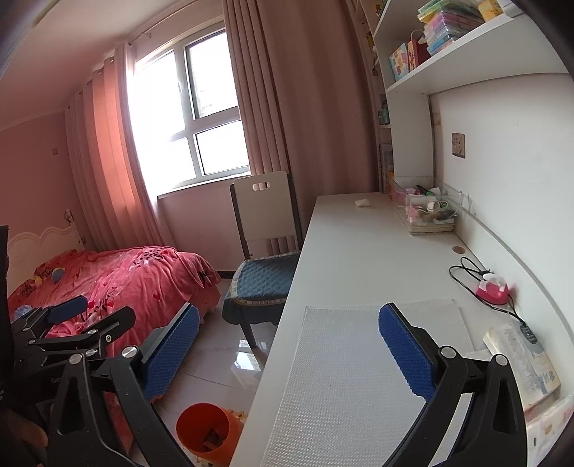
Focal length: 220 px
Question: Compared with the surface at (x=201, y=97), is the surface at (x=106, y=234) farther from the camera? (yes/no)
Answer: yes

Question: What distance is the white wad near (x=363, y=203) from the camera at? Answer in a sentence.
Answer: The range from the camera to the white wad near (x=363, y=203) is 100 cm.

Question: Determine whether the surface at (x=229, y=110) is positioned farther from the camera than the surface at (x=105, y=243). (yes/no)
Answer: no

